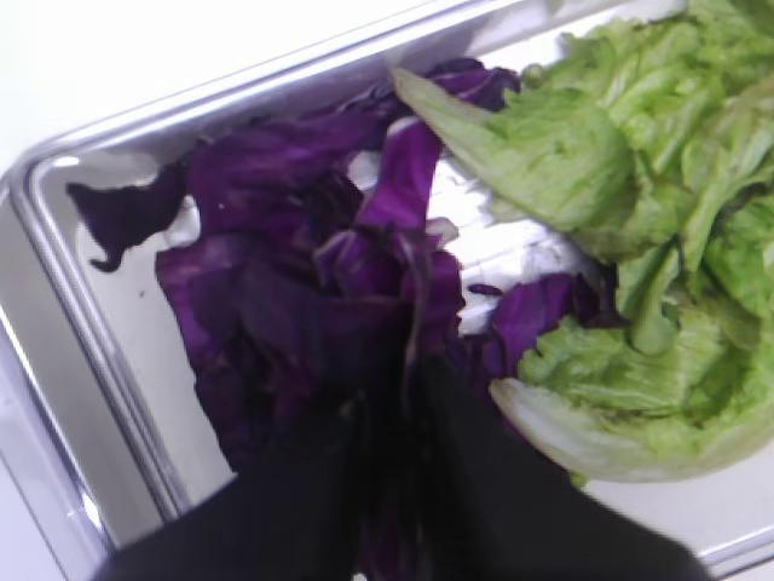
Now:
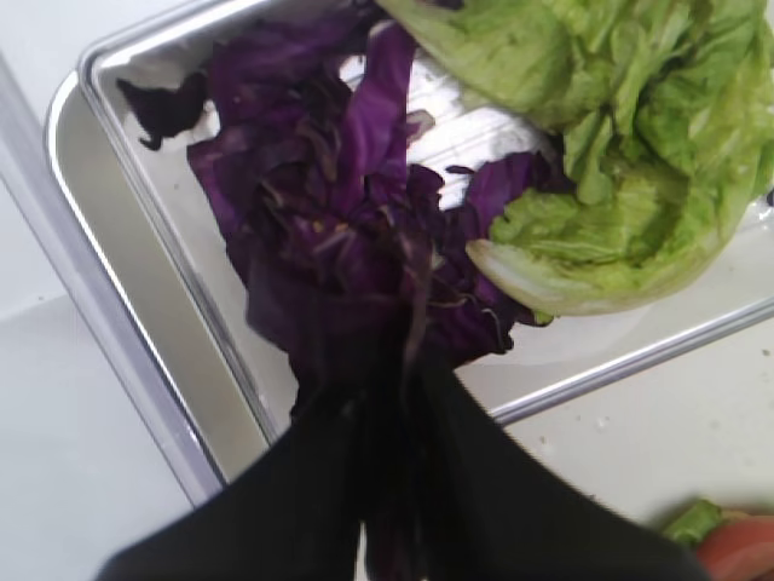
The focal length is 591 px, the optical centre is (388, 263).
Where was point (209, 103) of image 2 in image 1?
[189, 199]
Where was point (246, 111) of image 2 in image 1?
[232, 219]
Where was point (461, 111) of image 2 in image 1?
[490, 222]
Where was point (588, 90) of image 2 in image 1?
[655, 221]
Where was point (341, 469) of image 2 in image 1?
on the gripper
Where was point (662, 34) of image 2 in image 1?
[744, 155]
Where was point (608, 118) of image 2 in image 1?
[675, 251]
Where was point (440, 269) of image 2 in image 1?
hidden
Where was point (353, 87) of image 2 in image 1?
[365, 190]
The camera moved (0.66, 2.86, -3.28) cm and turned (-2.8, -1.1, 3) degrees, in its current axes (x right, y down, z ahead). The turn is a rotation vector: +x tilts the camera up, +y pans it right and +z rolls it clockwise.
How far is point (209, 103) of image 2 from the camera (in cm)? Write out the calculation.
In image 1: (189, 199)
Lens distortion: small
Corrected for the turn = (189, 199) rotated by (2.8, 1.1, -3) degrees = (197, 180)
Disparity in y = 180 - 103 = 77 px
Pixels from centre = 180 - 263 = -83 px
Depth = (focal length * move down - pixels from centre * move ahead) / disparity = (591 * 2.86 - (-83) * (-3.28)) / 77 = (1690.26 - 272.24) / 77 = 1418.02 / 77 = 18.4 cm
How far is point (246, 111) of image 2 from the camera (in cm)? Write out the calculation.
In image 1: (232, 219)
Lens distortion: small
Corrected for the turn = (232, 219) rotated by (2.8, 1.1, -3) degrees = (241, 198)
Disparity in y = 198 - 111 = 87 px
Pixels from centre = 198 - 263 = -65 px
Depth = (focal length * move down - pixels from centre * move ahead) / disparity = (591 * 2.86 - (-65) * (-3.28)) / 87 = (1690.26 - 213.2) / 87 = 1477.06 / 87 = 17.0 cm
